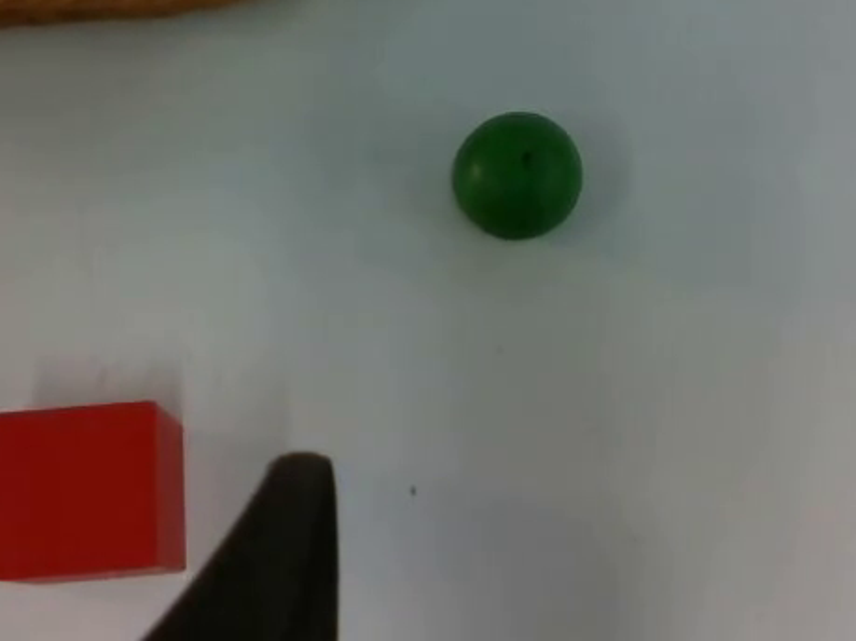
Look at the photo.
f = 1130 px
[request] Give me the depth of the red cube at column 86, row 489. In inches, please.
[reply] 13.0
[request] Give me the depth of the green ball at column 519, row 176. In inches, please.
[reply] 14.9
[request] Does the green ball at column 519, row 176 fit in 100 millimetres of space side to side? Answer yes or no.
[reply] Yes.
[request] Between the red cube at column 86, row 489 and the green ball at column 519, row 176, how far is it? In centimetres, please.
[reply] 16.7
